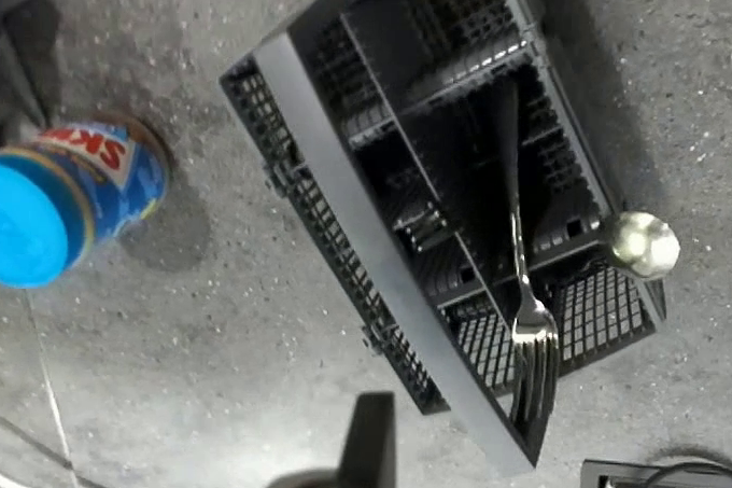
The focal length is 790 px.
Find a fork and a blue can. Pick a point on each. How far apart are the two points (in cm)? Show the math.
Fork: pixel (534, 324), depth ~ 40.3 cm
Blue can: pixel (46, 198), depth ~ 41.9 cm
Difference across the image ~ 26.5 cm
Depth difference = 41.9 - 40.3 = 1.6 cm
Distance = sqrt(difference across the image**2 + depth difference**2) = sqrt(26.5**2 + 1.6**2) = 26.5 cm
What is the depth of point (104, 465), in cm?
69.1
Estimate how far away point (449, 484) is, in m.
0.633
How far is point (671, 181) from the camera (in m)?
0.491
